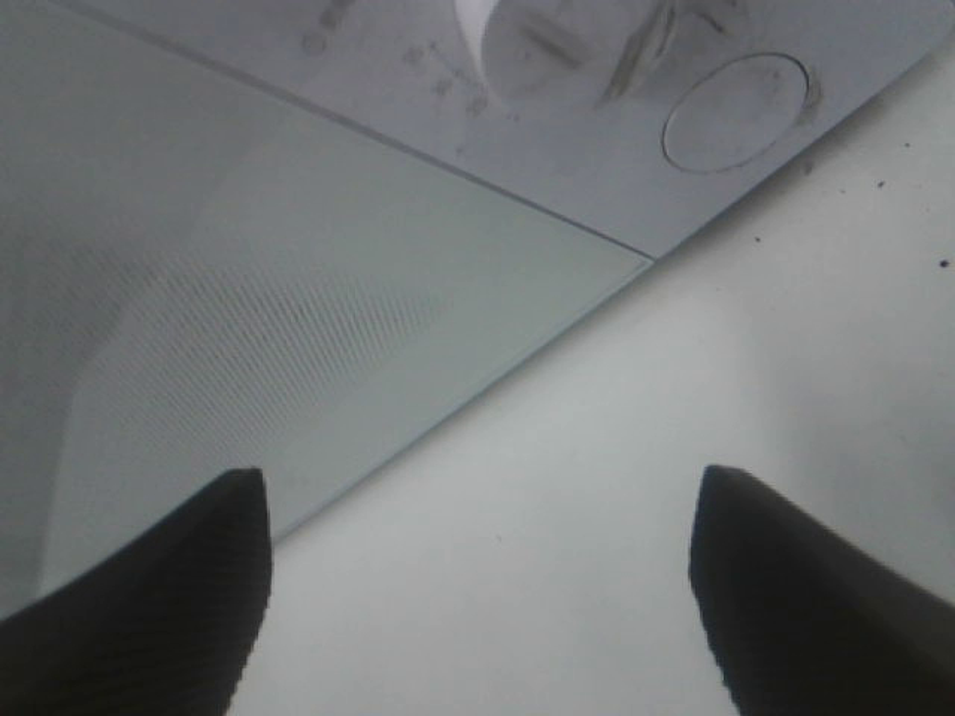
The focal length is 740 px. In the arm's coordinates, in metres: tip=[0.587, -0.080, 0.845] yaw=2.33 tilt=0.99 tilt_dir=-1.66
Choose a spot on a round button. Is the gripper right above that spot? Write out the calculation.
Round button: pixel (737, 112)
Going straight down, the gripper lands at: (770, 541)
Error right in the image ≈ 0.024 m (measured parallel to the ground, though from here the point appears left of the landing spot)
Error up in the image ≈ 0.097 m
Image right, in the arm's axes = (cos(yaw), sin(yaw)) = (cos(2.33), sin(2.33)) = (-0.688, 0.725)
Image up, in the arm's axes = (-sin(yaw), cos(yaw)) = (-0.725, -0.688)
Move = error right × image right + error up × image up = 0.024 × (-0.688, 0.725) + 0.097 × (-0.725, -0.688) = (-0.087, -0.049) m
Goal = tip + move = (0.587, -0.080) + (-0.087, -0.049) = (0.500, -0.129) m
Length of the move = √((-0.087)² + (-0.049)²) = 0.100 m
Lined up (within 0.02 m)? 0.100 ≥ 0.02, so no
